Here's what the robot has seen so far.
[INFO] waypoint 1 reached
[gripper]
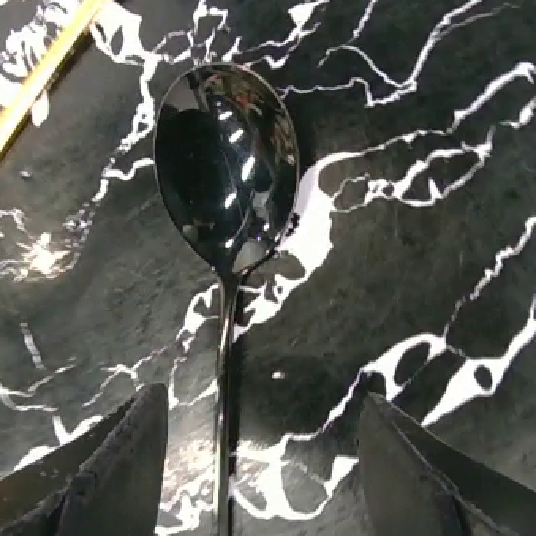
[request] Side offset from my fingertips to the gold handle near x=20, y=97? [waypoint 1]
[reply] left by 69 mm
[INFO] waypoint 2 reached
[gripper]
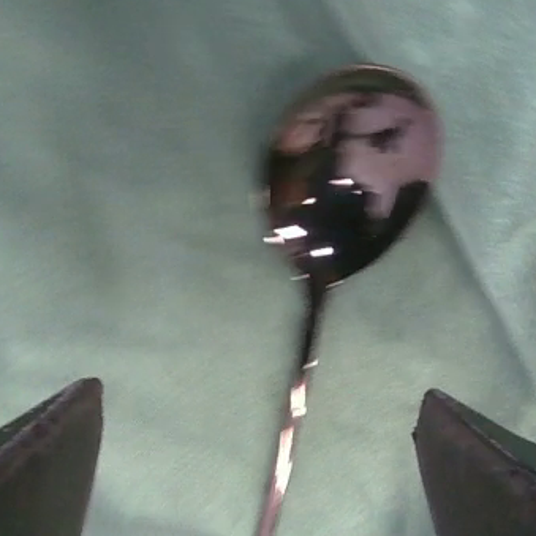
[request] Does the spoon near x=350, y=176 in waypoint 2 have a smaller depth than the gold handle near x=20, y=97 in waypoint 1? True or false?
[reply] true
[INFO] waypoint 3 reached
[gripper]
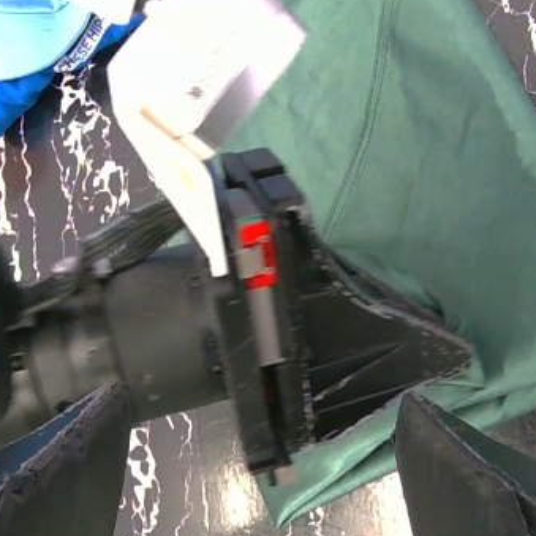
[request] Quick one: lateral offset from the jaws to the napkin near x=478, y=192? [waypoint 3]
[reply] right by 107 mm
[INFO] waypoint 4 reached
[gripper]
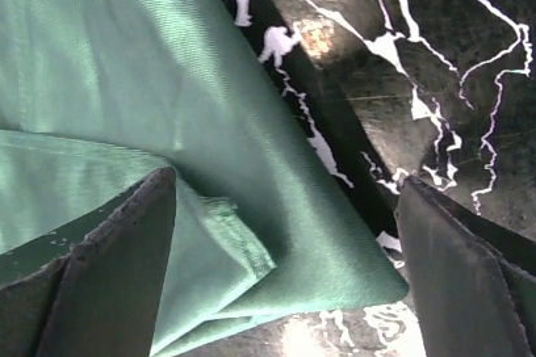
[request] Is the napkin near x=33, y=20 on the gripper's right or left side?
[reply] left
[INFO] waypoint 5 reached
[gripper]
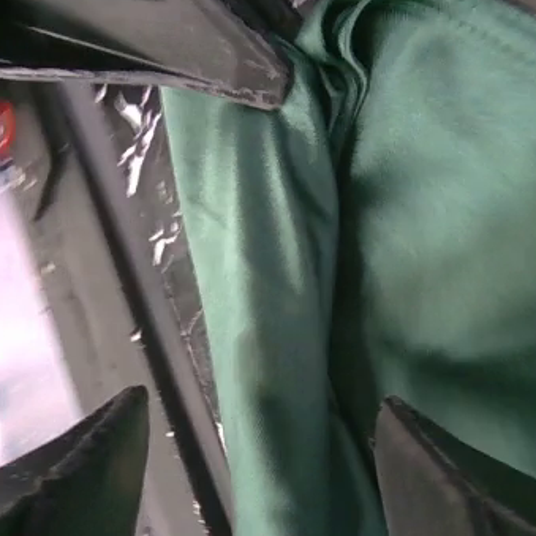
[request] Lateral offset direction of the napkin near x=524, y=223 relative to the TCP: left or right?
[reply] right
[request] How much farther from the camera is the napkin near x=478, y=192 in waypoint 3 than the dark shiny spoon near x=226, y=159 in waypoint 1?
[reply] 151 mm
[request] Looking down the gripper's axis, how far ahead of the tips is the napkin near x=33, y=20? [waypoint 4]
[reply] approx. 80 mm
